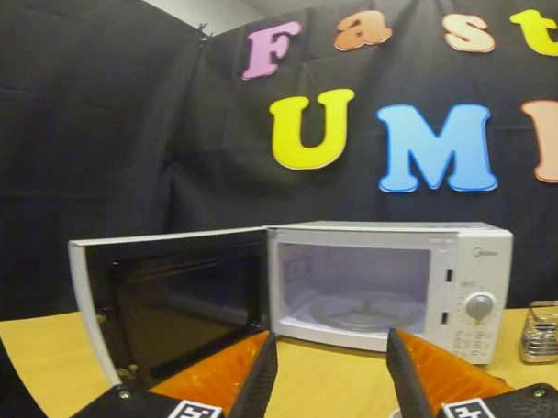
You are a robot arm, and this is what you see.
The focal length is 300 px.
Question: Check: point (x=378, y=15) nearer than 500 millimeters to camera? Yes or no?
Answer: No

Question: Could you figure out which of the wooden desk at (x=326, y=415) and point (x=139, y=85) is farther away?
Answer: Point (x=139, y=85)

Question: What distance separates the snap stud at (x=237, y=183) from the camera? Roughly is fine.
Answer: Not in the image

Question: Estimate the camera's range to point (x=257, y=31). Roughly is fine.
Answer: Roughly 1177 millimeters

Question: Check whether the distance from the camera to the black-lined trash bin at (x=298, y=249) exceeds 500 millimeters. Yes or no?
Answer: Not in the image

